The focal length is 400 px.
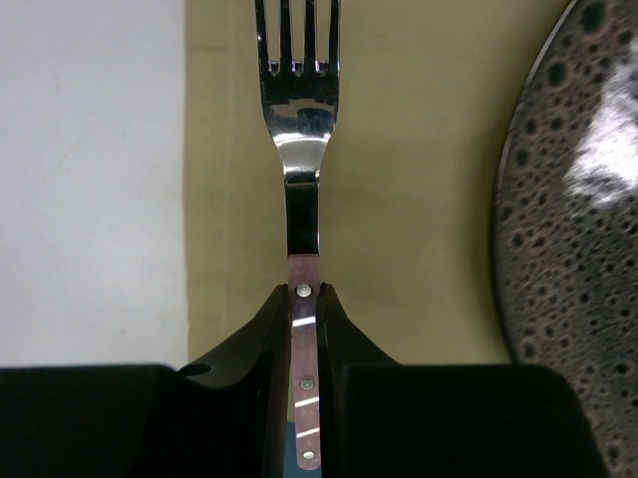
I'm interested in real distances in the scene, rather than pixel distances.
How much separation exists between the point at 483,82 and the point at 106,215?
0.190 meters

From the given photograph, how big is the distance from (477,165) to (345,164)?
0.049 metres

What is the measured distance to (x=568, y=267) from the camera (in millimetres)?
131

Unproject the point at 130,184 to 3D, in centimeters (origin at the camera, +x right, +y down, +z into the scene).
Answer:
(-9.6, -2.9, 19.7)

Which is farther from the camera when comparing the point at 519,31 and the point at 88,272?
the point at 88,272

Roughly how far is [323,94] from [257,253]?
8.2 centimetres

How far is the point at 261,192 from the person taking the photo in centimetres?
17.2

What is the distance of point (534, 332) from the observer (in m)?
0.136

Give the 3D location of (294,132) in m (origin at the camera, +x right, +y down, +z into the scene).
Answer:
(-0.008, -0.034, 0.125)

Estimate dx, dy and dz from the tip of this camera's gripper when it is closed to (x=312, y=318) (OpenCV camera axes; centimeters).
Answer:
(0.3, 0.1, -4.3)

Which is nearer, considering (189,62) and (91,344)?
(189,62)

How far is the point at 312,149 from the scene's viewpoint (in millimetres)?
127

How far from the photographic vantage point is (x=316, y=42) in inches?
4.66

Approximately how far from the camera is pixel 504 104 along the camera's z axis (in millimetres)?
135

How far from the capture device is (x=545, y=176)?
0.408ft

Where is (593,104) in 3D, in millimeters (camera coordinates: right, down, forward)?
(82, -41, 117)

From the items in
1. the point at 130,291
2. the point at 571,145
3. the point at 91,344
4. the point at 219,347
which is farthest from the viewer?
the point at 91,344

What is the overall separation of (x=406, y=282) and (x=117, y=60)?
0.167m

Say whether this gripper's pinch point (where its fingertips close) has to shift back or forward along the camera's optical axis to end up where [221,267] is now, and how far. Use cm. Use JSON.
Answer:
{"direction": "forward", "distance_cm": 3.8}

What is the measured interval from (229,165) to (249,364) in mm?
117

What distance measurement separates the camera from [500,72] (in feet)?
0.438

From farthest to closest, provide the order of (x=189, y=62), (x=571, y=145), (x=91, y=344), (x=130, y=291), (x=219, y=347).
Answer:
1. (x=91, y=344)
2. (x=130, y=291)
3. (x=189, y=62)
4. (x=571, y=145)
5. (x=219, y=347)

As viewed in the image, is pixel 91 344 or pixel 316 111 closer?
pixel 316 111

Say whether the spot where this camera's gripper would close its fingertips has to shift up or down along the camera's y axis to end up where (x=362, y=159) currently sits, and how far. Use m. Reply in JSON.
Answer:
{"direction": "up", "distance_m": 0.051}

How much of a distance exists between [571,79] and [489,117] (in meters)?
0.027

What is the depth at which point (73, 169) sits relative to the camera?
207 mm

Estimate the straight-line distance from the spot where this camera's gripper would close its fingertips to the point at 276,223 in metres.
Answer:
0.039
